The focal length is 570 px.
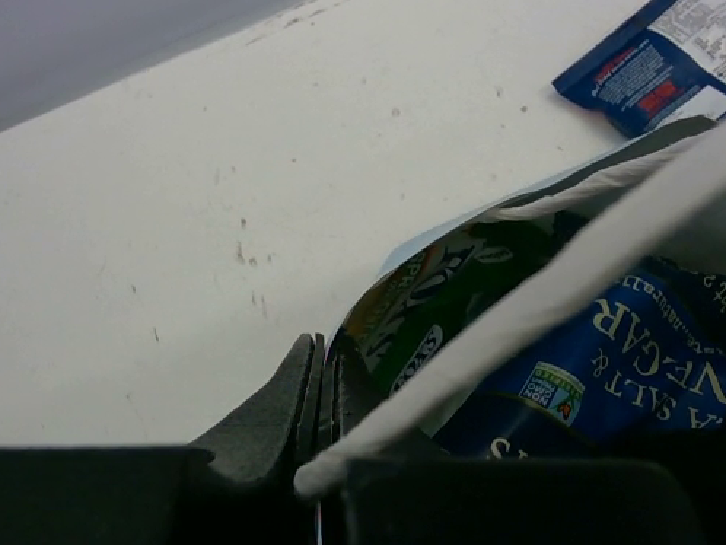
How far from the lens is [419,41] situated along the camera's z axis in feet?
1.70

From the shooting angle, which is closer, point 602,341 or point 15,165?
point 602,341

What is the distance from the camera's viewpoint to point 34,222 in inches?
19.82

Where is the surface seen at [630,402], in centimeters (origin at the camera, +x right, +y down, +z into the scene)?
(9.5, 4.6, 20.1)

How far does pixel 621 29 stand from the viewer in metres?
0.46

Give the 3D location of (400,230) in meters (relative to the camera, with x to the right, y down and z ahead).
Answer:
(0.029, -0.033, 0.455)

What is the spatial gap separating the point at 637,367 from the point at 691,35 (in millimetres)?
352

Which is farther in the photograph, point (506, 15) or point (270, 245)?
point (506, 15)

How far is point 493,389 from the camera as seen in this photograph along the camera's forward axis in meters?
0.20

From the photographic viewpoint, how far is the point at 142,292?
46.4 centimetres

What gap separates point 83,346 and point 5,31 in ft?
0.97

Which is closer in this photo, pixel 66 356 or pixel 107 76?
pixel 66 356

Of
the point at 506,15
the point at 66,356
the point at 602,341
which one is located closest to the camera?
the point at 602,341

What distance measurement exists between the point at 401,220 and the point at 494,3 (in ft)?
0.77

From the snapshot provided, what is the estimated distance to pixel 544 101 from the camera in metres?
0.48

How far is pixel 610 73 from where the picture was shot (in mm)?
454

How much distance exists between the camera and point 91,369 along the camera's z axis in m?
0.45

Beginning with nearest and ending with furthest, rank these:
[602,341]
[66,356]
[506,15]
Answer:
[602,341], [66,356], [506,15]

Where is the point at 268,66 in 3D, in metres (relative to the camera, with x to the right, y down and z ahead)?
(-0.088, -0.193, 0.532)

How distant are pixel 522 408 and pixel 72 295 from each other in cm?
41.1

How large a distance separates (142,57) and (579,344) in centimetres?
52.4

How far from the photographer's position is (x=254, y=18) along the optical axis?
0.56 metres

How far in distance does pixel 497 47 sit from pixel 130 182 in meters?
0.35
